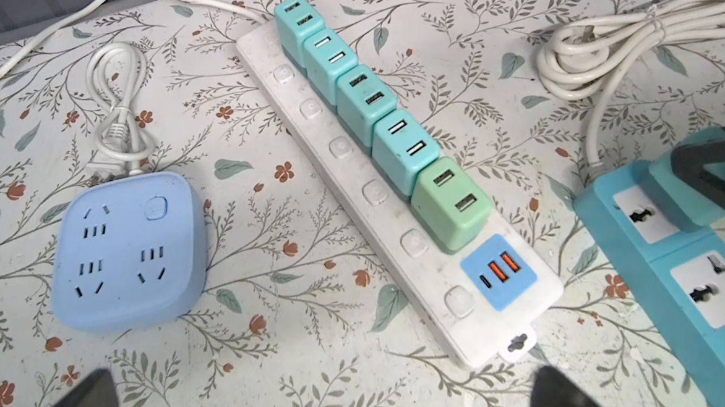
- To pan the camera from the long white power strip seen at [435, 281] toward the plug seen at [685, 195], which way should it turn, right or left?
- right
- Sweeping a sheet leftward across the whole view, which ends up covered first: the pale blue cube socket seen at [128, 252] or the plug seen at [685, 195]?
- the plug
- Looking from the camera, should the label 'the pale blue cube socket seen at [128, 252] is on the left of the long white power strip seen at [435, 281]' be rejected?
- no
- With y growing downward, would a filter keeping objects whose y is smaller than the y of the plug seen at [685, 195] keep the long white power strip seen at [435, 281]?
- no
